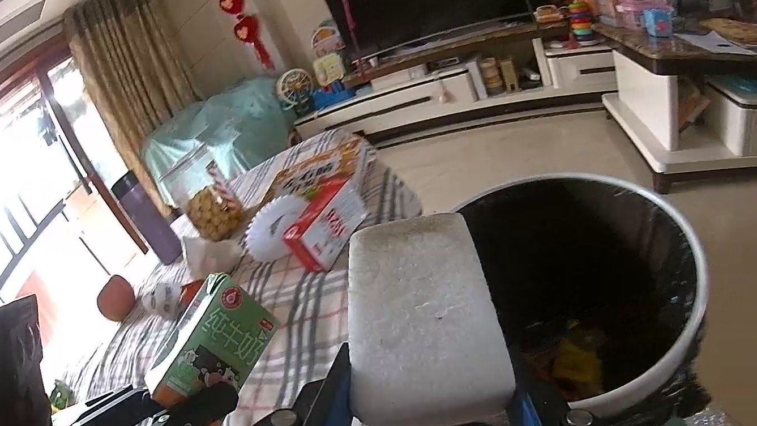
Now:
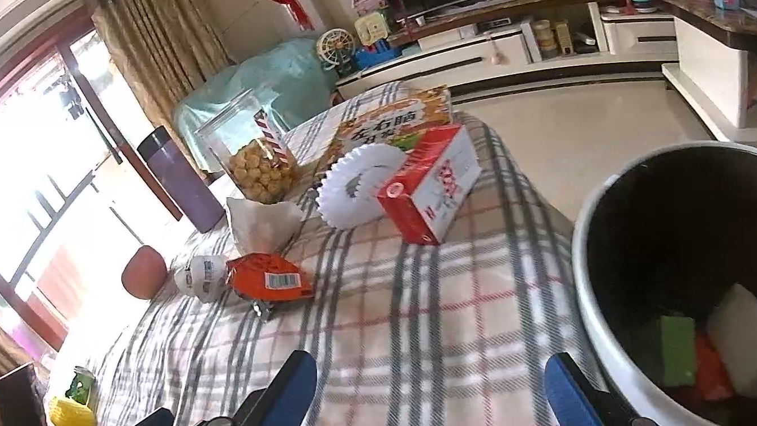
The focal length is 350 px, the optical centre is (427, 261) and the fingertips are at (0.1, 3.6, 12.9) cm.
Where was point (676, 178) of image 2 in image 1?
[527, 207]
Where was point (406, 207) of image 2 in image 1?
[298, 245]
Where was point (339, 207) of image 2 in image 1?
[261, 245]
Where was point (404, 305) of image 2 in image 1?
[297, 315]
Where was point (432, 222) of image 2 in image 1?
[319, 256]
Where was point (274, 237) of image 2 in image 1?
[219, 269]
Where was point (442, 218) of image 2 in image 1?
[329, 252]
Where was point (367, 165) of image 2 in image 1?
[285, 211]
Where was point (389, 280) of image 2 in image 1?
[291, 298]
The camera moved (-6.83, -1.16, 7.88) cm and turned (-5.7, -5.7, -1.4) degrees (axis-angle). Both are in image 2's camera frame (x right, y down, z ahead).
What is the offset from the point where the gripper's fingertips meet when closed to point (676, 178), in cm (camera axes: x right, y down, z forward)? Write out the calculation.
Same point in image 1: (527, 207)
Lens distortion: too large to triangulate
Depth by eye ~ 18.7 cm
Right of the camera ~ 16.8 cm
Down from the camera ~ -5.6 cm
Offset = (right, down, depth) - fingertips = (16.8, -5.6, 18.7) - (0.1, 3.6, 12.9) = (16.7, -9.2, 5.8) cm
Between the fingers? no
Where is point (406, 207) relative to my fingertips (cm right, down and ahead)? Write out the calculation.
Same point in image 1: (298, 245)
Lens distortion: too large to triangulate
Depth by eye ~ 22.0 cm
Right of the camera = (x - centre x) * depth / focal length = (406 - 427) * 22.0 / 350 = -1.3 cm
Down from the camera = (y - centre y) * depth / focal length = (207 - 261) * 22.0 / 350 = -3.4 cm
Offset = (right, down, depth) - fingertips = (-1.3, -3.4, 22.0) - (0.1, 3.6, 12.9) = (-1.4, -7.0, 9.1) cm
Between the fingers? no
